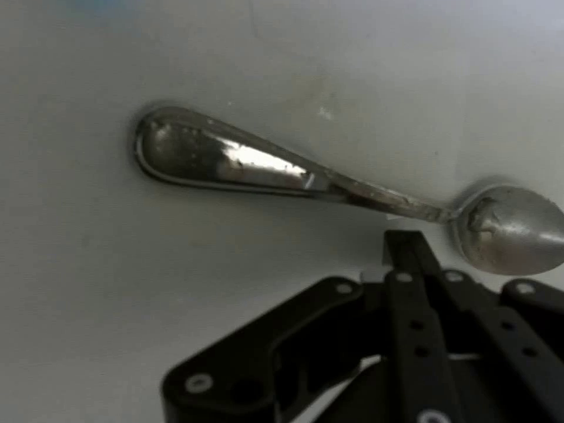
<question>How far is the spoon at pixel x=358, y=192 from where the picture was taken? Give it in mm.</question>
<answer>159 mm</answer>
<question>Does the camera see point x=104, y=377 from a shorter distance than point x=186, y=22? (Y/N)</question>
<answer>N</answer>
<question>Camera distance of point x=78, y=319? Give it in mm.</question>
<answer>134 mm</answer>
